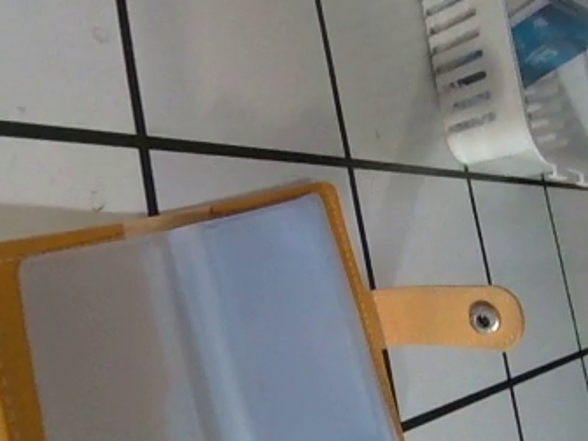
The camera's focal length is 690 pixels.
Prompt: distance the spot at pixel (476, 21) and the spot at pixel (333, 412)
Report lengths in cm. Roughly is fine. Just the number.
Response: 19

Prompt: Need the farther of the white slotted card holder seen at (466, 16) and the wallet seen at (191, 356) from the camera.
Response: white slotted card holder

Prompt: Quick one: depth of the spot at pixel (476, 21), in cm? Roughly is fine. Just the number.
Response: 32

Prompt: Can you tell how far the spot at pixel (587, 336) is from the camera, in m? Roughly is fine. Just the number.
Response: 0.43

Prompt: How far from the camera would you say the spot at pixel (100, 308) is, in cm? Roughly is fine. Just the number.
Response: 16

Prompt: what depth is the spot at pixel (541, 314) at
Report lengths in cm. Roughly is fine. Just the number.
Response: 38

